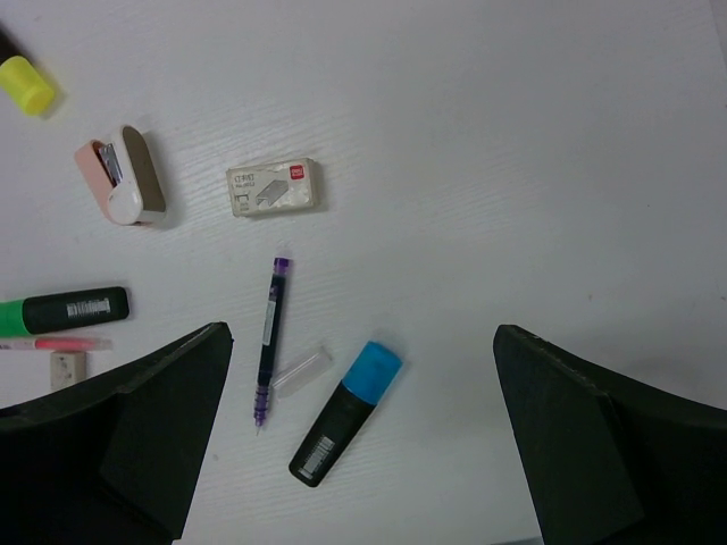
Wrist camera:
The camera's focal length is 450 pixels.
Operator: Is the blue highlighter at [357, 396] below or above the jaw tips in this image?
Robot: below
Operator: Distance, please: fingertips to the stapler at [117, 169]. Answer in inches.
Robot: approximately 9 in
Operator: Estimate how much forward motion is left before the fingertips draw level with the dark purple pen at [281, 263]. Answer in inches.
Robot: approximately 4 in
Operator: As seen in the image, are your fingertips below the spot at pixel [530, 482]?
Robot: no
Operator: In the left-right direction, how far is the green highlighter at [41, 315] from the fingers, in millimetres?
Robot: 224 mm left
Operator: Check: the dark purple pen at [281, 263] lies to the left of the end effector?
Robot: yes
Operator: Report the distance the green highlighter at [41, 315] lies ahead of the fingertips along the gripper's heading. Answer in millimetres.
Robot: approximately 96 mm
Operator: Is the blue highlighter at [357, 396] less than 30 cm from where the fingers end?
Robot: yes
